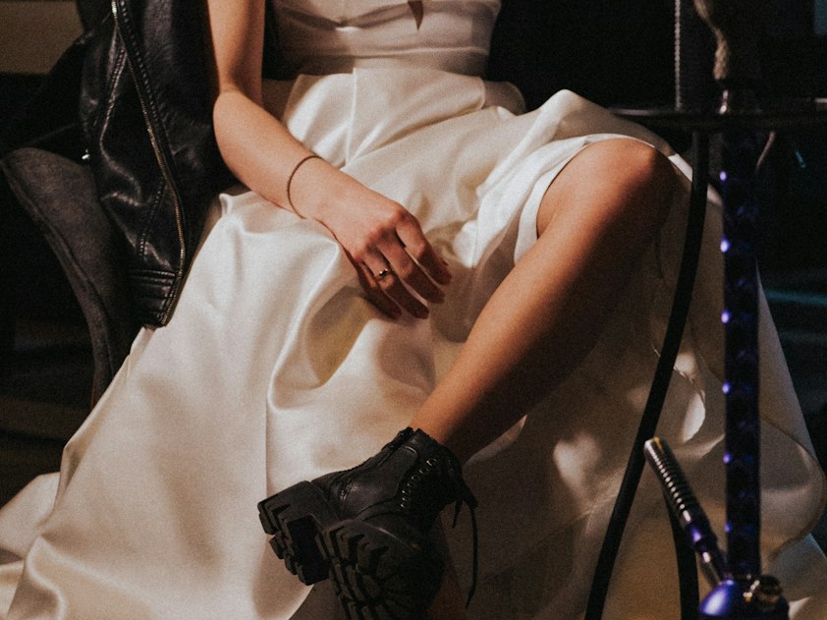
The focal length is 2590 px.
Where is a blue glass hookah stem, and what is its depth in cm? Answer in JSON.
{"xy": [743, 349], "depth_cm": 180.3}
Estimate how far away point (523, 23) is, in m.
2.480
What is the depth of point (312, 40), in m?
2.442
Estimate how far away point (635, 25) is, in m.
2.437
